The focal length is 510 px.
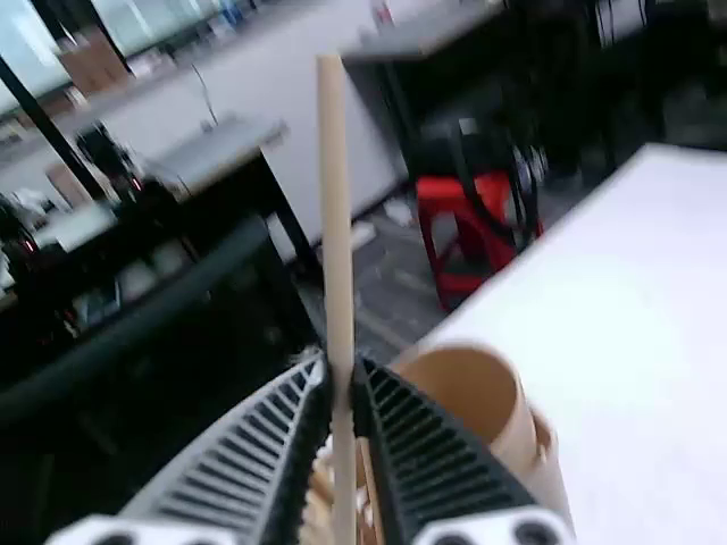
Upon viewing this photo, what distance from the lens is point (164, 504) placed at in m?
0.08

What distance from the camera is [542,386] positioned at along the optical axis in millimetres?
444

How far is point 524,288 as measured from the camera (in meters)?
0.55

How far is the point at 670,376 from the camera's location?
1.326 ft

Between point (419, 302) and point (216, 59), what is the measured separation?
4.018 feet

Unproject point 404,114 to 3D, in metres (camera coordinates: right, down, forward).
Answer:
(0.173, -0.682, 2.192)

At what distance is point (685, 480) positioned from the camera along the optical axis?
341 millimetres

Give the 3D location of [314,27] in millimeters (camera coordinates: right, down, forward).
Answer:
(-210, -1026, 2147)

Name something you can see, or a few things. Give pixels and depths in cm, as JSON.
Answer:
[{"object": "single wooden chopstick", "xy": [332, 204], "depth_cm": 11.7}]

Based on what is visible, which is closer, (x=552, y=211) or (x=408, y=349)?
(x=408, y=349)

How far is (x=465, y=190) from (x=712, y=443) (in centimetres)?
107.0

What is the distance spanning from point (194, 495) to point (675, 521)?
1.153 feet

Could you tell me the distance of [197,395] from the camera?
0.56 metres

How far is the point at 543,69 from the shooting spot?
6.544 ft

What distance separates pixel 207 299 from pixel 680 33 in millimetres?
1912

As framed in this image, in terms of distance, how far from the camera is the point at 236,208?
69.30 inches

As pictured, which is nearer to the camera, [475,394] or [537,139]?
[475,394]

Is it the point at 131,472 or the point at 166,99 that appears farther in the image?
the point at 166,99
